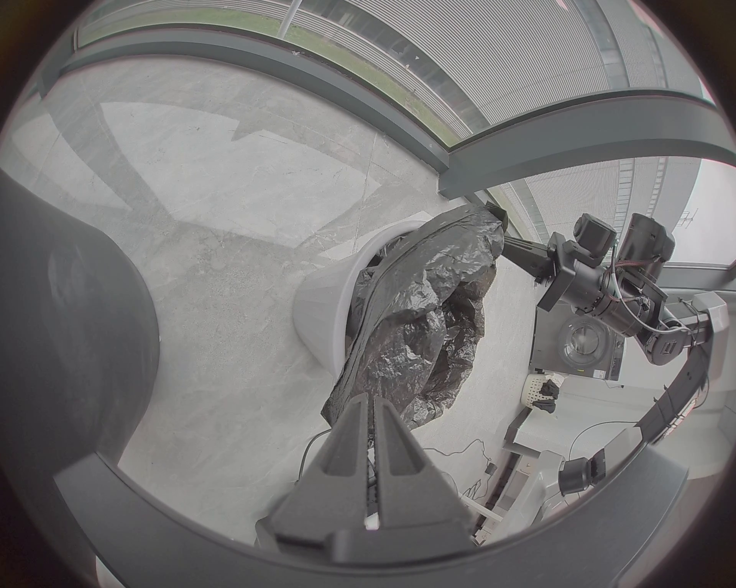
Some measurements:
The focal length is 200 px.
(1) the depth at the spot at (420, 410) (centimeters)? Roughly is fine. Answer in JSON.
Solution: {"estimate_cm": 19}
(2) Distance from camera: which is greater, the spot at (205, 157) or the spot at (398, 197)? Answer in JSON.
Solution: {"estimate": "spot at (398, 197)"}
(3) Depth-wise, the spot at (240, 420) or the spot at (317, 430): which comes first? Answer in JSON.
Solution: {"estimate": "spot at (240, 420)"}
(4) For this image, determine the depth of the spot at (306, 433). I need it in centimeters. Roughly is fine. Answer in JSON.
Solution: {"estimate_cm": 36}
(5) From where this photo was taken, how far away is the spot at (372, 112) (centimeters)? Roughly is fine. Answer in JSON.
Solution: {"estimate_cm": 39}
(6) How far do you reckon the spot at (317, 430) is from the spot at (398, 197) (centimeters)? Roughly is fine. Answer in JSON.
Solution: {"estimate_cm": 59}
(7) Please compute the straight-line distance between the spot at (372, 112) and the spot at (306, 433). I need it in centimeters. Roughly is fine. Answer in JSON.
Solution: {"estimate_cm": 77}
